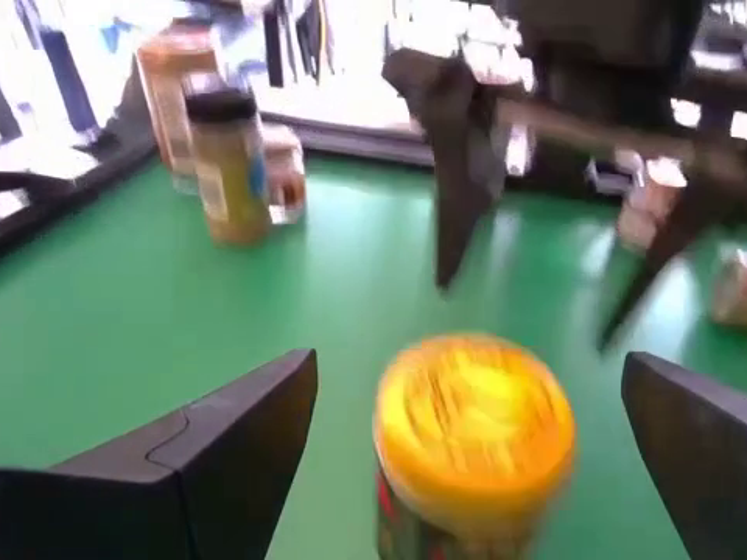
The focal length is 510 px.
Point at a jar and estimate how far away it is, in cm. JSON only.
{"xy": [229, 165], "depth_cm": 32.0}
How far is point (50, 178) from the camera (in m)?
0.355
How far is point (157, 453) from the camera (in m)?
0.061
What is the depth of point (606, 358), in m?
0.293
